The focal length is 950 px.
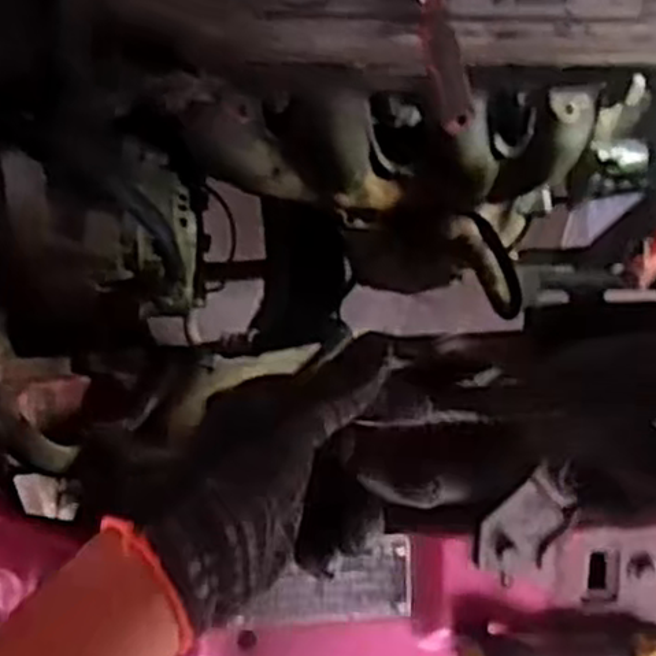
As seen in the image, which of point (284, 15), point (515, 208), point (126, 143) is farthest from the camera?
point (515, 208)

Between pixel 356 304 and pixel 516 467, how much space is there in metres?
0.862

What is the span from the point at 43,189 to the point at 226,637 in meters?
0.283

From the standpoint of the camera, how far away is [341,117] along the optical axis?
615 millimetres

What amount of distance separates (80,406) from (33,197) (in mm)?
322

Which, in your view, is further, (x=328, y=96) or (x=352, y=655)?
(x=328, y=96)

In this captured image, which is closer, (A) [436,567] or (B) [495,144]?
(A) [436,567]

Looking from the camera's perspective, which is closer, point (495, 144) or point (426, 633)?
point (426, 633)

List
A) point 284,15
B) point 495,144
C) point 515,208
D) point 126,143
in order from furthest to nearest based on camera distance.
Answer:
1. point 515,208
2. point 495,144
3. point 126,143
4. point 284,15

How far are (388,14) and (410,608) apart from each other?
304mm

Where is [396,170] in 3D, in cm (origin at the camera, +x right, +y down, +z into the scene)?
(4.6, -10.7, 64.4)

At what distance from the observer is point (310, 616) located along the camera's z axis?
487 millimetres

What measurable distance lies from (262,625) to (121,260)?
0.240m

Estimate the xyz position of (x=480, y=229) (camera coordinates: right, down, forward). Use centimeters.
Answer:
(10.6, -6.9, 66.7)

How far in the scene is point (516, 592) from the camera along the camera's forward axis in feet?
1.618

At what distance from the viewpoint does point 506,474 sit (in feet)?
1.584

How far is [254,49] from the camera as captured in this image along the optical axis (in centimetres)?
50.7

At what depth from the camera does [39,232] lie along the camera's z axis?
0.570 meters

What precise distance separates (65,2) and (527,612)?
1.247 ft

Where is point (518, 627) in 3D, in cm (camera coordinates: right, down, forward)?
(9.7, 15.3, 49.5)

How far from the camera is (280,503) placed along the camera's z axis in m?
0.382

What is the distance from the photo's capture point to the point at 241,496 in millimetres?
370

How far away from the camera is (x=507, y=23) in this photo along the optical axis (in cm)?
50.2
